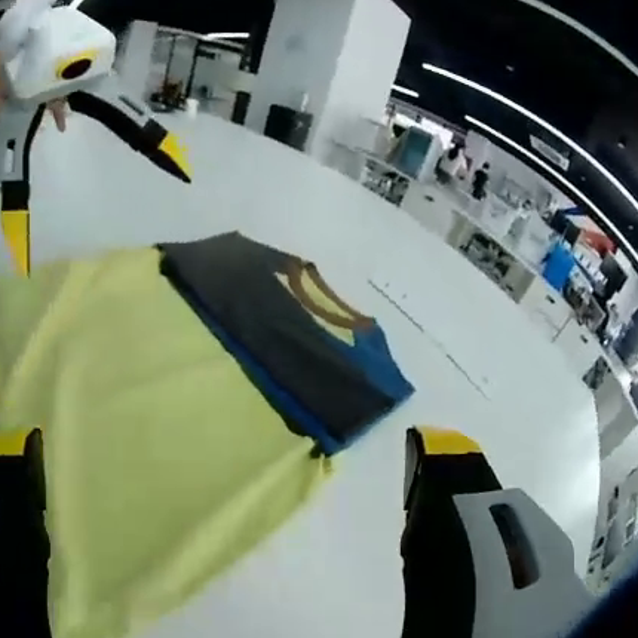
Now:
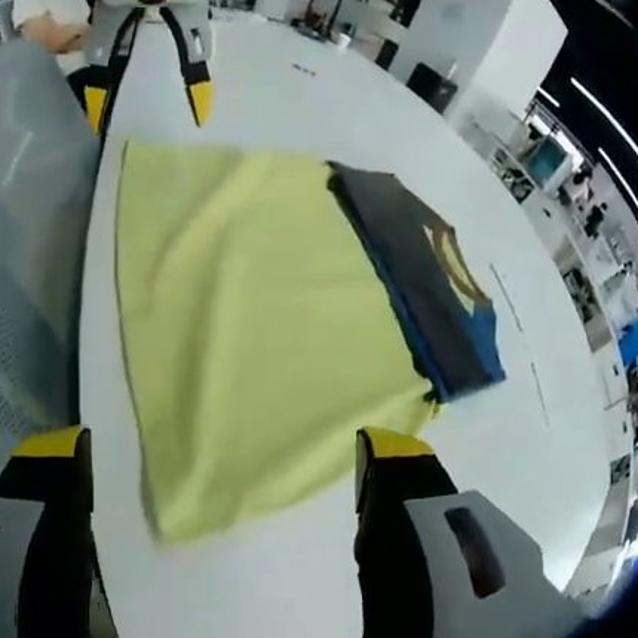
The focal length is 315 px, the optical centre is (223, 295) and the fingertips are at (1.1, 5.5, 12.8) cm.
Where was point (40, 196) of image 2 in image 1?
out of view
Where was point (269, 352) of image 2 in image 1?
[115, 462]
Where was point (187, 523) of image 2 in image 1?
[76, 631]
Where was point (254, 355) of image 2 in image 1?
[100, 469]
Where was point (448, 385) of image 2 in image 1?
[336, 432]
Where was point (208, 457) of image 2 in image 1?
[80, 574]
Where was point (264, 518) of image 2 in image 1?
[161, 617]
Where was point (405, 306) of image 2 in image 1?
[263, 369]
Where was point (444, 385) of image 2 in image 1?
[330, 434]
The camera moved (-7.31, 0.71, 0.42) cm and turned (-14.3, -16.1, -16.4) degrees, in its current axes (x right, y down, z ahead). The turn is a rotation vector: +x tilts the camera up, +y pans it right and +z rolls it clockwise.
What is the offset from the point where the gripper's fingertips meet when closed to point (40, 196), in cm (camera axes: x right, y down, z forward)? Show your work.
Match in image 1: out of view, so can't triangulate
Depth by eye ≈ 23.7 cm
Right of the camera ≈ -16.2 cm
Down from the camera ≈ -8.8 cm
From the fingertips = (right, down, depth) - fingertips = (-16.2, -8.8, 23.7) - (1.1, 5.5, 12.8) = (-17.3, -14.3, 10.9) cm
Between the fingers? no
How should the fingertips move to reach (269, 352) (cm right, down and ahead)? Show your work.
Match in image 1: (115, 462)
Lens distortion: too large to triangulate
Depth by eye ≈ 21.9 cm
Right of the camera = (x - centre x) × depth / focal length = (269 - 223) × 21.9 / 315 = 3.2 cm
Down from the camera = (y - centre y) × depth / focal length = (352 - 295) × 21.9 / 315 = 4.0 cm
From the fingertips = (right, down, depth) - fingertips = (3.2, 4.0, 21.9) - (1.1, 5.5, 12.8) = (2.1, -1.5, 9.1) cm
Between the fingers? no
